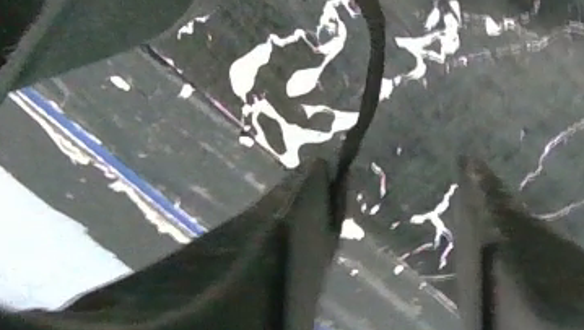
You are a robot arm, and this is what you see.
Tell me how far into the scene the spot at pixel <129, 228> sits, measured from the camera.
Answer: roughly 320 mm
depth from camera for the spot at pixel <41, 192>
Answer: roughly 335 mm
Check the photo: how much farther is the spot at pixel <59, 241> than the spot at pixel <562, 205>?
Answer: roughly 154 mm
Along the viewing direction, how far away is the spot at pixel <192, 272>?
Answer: roughly 91 mm
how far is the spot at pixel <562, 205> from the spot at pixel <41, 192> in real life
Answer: roughly 229 mm
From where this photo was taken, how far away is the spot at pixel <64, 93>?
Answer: roughly 285 mm
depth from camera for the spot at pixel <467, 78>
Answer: roughly 190 mm
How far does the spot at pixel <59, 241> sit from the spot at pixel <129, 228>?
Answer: roughly 55 mm
